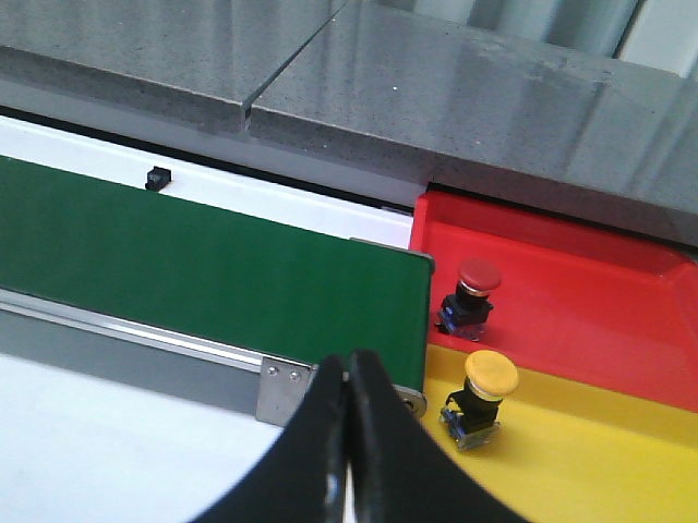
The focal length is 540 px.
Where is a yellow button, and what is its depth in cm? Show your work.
Location: (491, 371)
Edge pixels: (481, 350), (502, 395)
Apparent span = √((502 - 481)² + (395 - 350)²) = 50 px
Physical span ≈ 3.5 cm
Depth = focal length × physical span / apparent span = 540 × 3.5 / 50 = 37.8 cm
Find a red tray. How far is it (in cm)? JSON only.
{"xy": [597, 305], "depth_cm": 57.3}
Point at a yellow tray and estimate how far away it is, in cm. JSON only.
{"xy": [580, 452], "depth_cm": 42.2}
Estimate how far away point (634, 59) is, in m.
1.072
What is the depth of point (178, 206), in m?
0.473
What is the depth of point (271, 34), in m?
0.807
